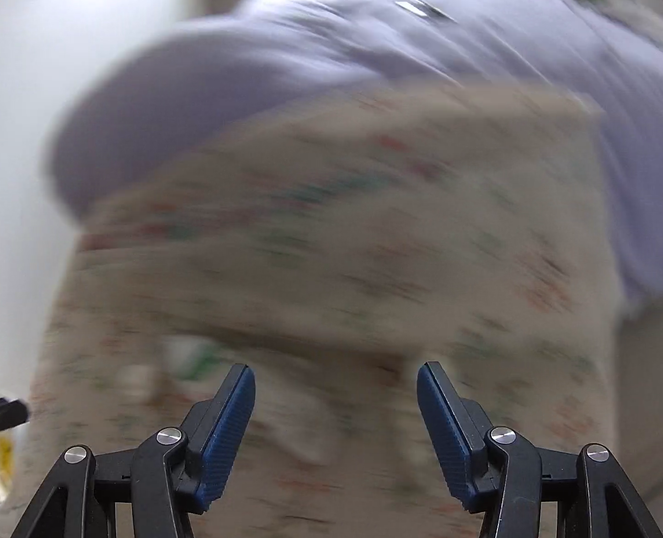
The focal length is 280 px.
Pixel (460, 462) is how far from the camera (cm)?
6.4
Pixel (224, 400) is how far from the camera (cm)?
8.5
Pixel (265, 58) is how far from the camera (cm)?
14.5
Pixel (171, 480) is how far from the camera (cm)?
5.2
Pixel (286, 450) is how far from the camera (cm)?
18.0
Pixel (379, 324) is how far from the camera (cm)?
19.1
